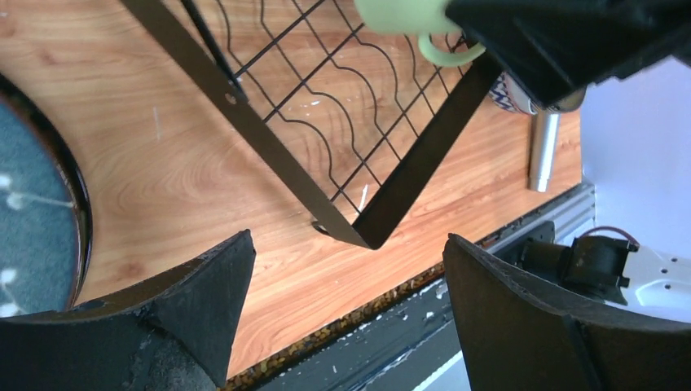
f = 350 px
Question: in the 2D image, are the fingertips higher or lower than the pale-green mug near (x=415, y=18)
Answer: lower

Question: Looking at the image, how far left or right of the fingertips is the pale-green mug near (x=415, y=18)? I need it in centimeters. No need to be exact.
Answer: 4 cm to the right

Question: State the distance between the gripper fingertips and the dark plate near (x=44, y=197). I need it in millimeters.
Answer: around 152 mm

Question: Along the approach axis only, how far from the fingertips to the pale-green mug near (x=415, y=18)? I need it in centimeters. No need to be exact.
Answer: around 14 cm

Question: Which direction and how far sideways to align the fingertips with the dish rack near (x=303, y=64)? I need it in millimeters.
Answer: 42 mm to the left

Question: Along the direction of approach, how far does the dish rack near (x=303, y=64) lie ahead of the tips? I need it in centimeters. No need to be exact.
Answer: around 21 cm

